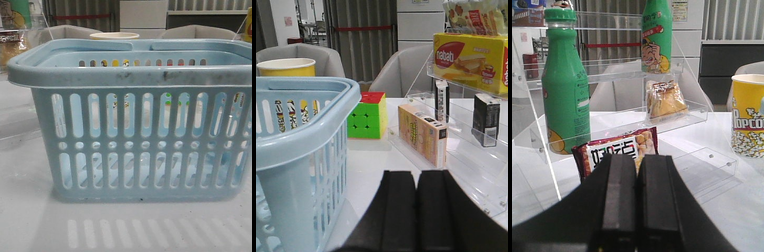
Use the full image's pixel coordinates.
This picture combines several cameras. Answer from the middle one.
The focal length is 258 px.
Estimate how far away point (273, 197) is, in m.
0.223
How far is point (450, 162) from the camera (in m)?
0.518
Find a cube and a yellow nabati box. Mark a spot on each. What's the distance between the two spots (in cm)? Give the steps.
Cube: pixel (368, 115), depth ~ 59.2 cm
Yellow nabati box: pixel (476, 47), depth ~ 45.6 cm
Offset across the image ~ 24.4 cm
Depth offset = 59.2 - 45.6 = 13.6 cm
Straight-line distance = sqrt(offset across the image**2 + depth offset**2) = sqrt(24.4**2 + 13.6**2) = 27.9 cm
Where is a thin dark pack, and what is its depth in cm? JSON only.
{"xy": [441, 102], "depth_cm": 49.5}
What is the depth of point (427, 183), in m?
0.101
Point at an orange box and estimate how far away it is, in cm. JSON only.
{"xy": [421, 134], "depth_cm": 50.8}
